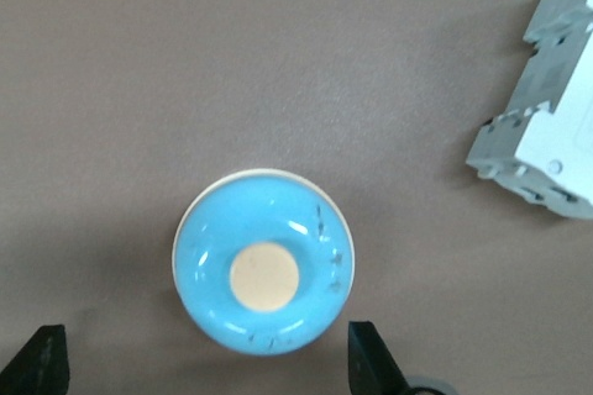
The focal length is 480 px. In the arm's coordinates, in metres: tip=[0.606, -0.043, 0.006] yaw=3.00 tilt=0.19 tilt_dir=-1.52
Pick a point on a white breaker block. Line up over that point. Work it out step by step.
White breaker block: at (570, 108)
Spot straight below the gripper: (207, 332)
Offset right in the picture ≈ 0.112 m
Offset up in the picture ≈ 0.072 m
Picture right, in the arm's axes = (cos(yaw), sin(yaw)) = (cos(3.00), sin(3.00)) = (-0.990, 0.141)
Picture up, in the arm's axes = (-sin(yaw), cos(yaw)) = (-0.141, -0.990)
Move = offset right × picture right + offset up × picture up = 0.112 × (-0.990, 0.141) + 0.072 × (-0.141, -0.990) = (-0.121, -0.055) m
New position = tip + move = (0.606, -0.043) + (-0.121, -0.055) = (0.485, -0.098) m
Length of the move = √((-0.121)² + (-0.055)²) = 0.133 m
Lined up before moving (within 0.02 m)? 0.133 ≥ 0.02, so no
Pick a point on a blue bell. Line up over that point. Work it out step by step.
Blue bell: at (261, 278)
Spot straight below the gripper: (207, 332)
Offset right in the picture ≈ 0.018 m
Offset up in the picture ≈ 0.023 m
Picture right, in the arm's axes = (cos(yaw), sin(yaw)) = (cos(3.00), sin(3.00)) = (-0.990, 0.141)
Picture up, in the arm's axes = (-sin(yaw), cos(yaw)) = (-0.141, -0.990)
Move = offset right × picture right + offset up × picture up = 0.018 × (-0.990, 0.141) + 0.023 × (-0.141, -0.990) = (-0.021, -0.020) m
New position = tip + move = (0.606, -0.043) + (-0.021, -0.020) = (0.585, -0.063) m
Length of the move = √((-0.021)² + (-0.020)²) = 0.029 m
Lined up before moving (within 0.02 m)? 0.029 ≥ 0.02, so no
